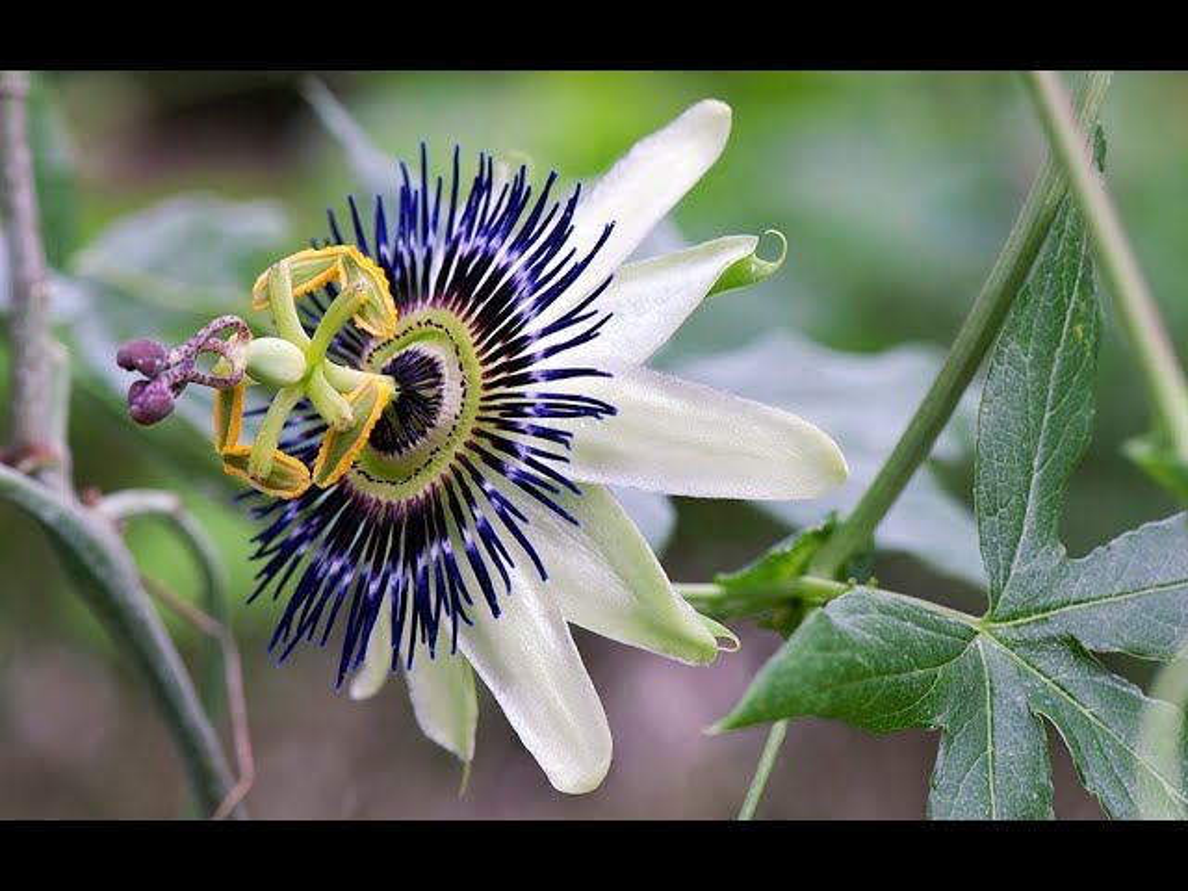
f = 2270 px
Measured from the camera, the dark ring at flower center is 26.5 centimeters away.
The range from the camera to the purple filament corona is 26.0 centimeters.
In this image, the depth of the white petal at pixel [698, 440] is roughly 24.5 centimeters.
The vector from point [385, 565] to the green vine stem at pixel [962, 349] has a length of 7.1 centimeters.
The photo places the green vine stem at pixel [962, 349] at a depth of 24.8 centimeters.
